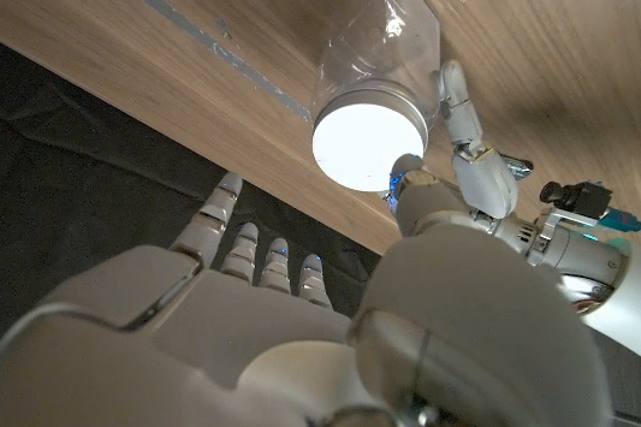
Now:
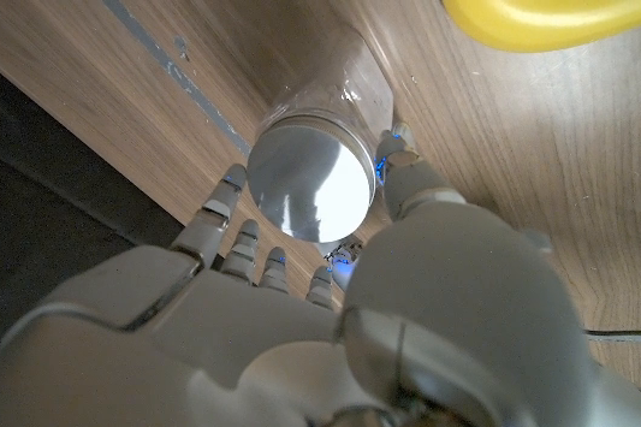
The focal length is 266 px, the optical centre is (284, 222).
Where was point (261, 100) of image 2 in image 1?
[303, 57]
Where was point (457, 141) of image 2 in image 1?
[516, 51]
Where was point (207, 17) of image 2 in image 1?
out of view
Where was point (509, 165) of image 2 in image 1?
[580, 63]
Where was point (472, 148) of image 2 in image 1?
[533, 55]
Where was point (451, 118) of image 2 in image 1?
[508, 29]
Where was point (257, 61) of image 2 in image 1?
[295, 21]
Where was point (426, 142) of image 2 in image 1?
[479, 60]
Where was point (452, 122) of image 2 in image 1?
[509, 32]
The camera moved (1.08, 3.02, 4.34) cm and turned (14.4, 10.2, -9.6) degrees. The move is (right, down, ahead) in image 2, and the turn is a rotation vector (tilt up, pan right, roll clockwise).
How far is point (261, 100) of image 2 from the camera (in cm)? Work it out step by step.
In image 1: (303, 57)
Lens distortion: small, but non-square pixels can throw off triangulation
Estimated depth: about 27.8 cm
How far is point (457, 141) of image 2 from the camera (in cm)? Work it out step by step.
In image 1: (516, 51)
Lens distortion: small, but non-square pixels can throw off triangulation
Estimated depth: about 25.5 cm
